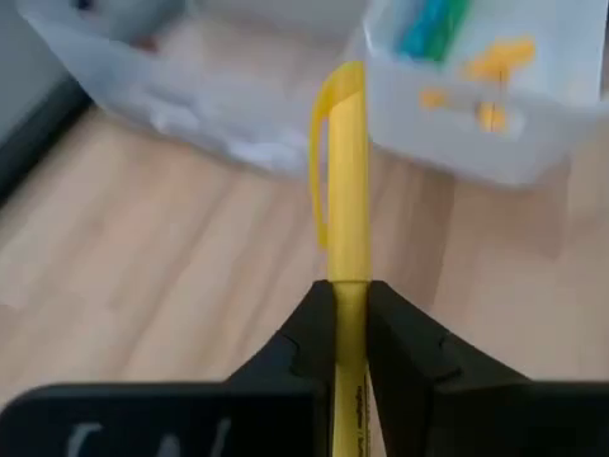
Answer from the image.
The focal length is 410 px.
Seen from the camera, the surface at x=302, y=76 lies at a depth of 322 mm.
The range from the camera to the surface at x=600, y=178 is 270 mm.
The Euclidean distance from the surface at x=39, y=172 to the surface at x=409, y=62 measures 251 mm.
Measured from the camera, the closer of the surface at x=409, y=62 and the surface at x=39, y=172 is the surface at x=409, y=62.
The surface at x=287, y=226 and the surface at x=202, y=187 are 65 mm apart.
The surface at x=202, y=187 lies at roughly 274 mm from the camera.
